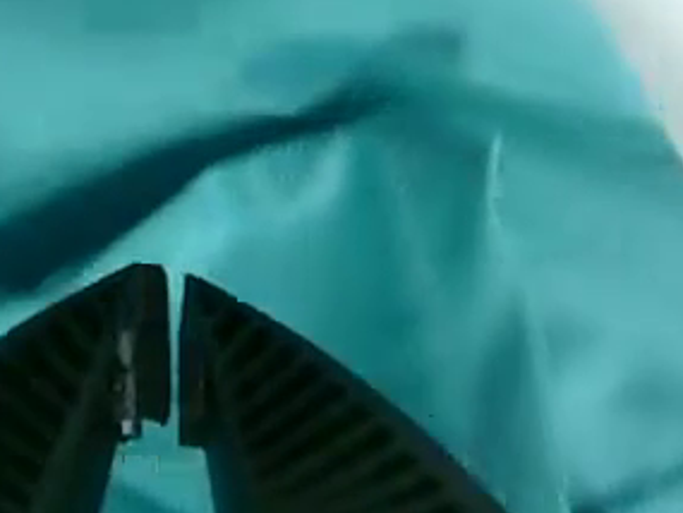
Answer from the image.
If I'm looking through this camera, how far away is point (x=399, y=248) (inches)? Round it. 7 in
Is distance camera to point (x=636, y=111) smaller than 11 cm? no
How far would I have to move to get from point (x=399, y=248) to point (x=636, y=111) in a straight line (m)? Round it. 0.04 m
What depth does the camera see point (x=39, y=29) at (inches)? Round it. 6 in
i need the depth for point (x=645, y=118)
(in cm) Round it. 18 cm
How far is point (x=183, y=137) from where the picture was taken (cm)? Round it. 16 cm
